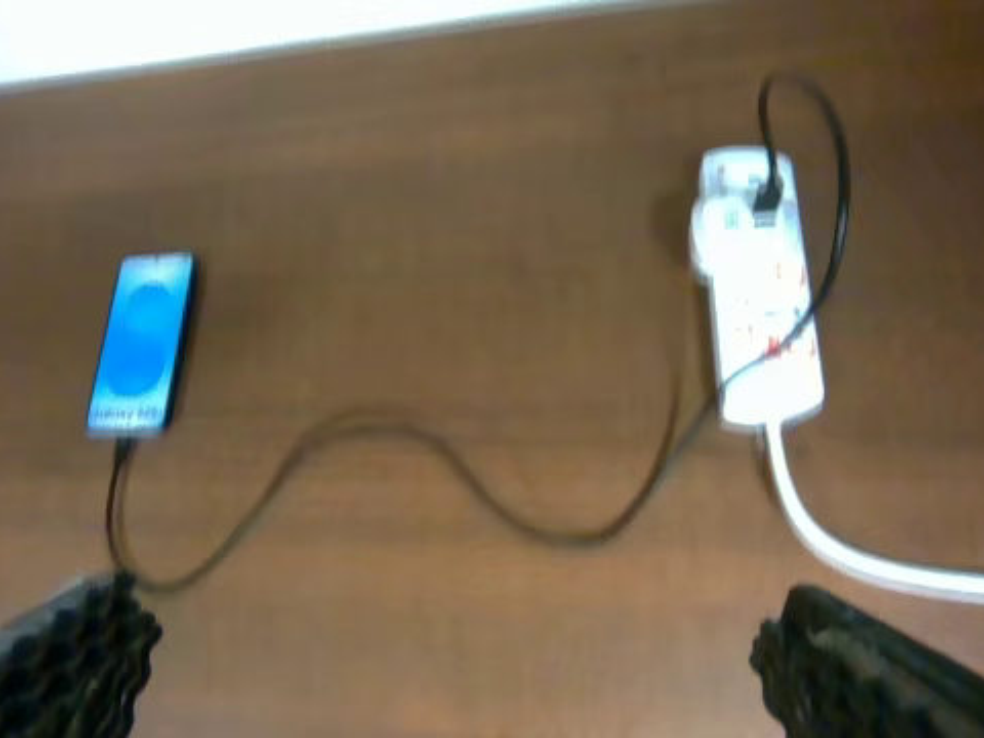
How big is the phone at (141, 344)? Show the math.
Physical span ~ 16.5 cm
Opposite edges: (125, 437), (158, 254)
Span in pixels = sqrt((158 - 125)**2 + (437 - 254)**2) = 186 px
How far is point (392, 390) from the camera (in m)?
0.518
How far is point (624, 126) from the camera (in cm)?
56.8
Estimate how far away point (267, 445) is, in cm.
51.9
